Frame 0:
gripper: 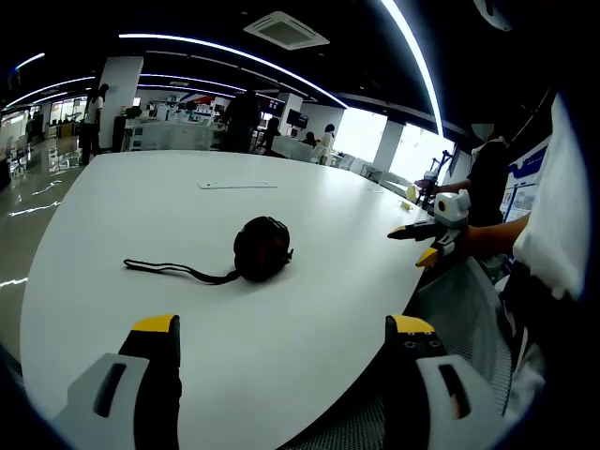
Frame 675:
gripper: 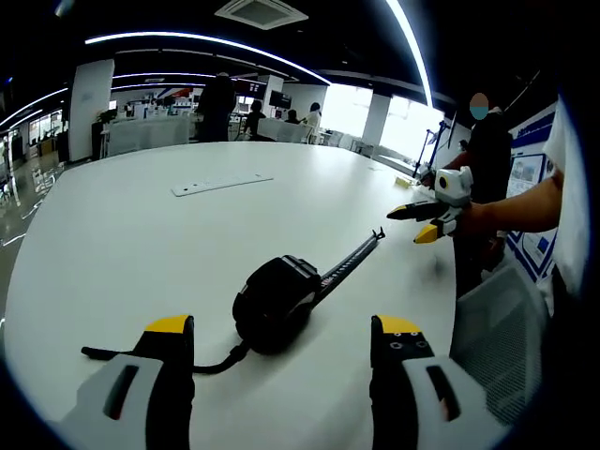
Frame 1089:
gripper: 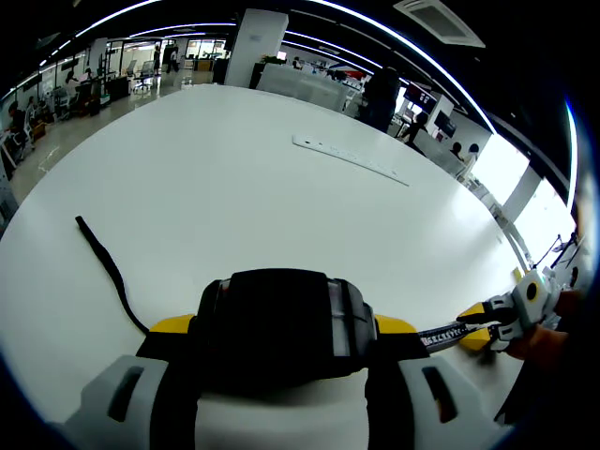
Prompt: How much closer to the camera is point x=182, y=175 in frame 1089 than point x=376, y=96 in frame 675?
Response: 423 cm

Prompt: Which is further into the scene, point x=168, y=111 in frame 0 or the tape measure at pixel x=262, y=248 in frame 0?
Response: point x=168, y=111 in frame 0

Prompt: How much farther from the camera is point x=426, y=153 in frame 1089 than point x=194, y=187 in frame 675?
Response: 88 cm

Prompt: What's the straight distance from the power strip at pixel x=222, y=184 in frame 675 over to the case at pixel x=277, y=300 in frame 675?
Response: 41 cm

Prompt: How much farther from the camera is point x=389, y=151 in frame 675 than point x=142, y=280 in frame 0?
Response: 434 cm

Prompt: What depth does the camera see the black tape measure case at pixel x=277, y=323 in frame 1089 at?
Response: 6 cm

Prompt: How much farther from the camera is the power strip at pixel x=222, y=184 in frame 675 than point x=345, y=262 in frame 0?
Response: 7 cm

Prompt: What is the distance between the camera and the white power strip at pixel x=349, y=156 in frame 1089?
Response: 40 cm

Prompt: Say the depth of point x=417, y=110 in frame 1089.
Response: 244 cm

